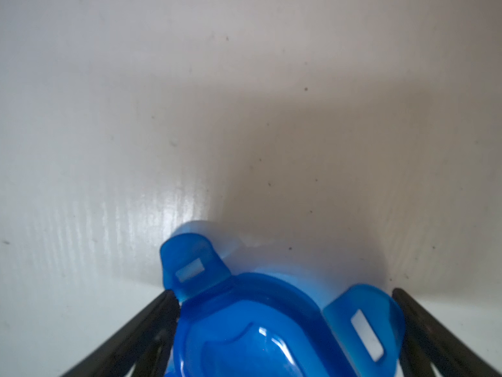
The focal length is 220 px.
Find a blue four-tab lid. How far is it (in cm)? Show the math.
Location: (254, 327)
Endpoints: (182, 305), (397, 305)
Size in pixels = 397 - 182 = 215 px
Real size ~ 8.7 cm
Depth = focal length * real size / size in pixels = 220 * 8.7 / 215 = 8.9 cm
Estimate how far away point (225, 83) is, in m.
0.079
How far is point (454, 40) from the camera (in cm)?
7.9
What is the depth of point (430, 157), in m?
0.090
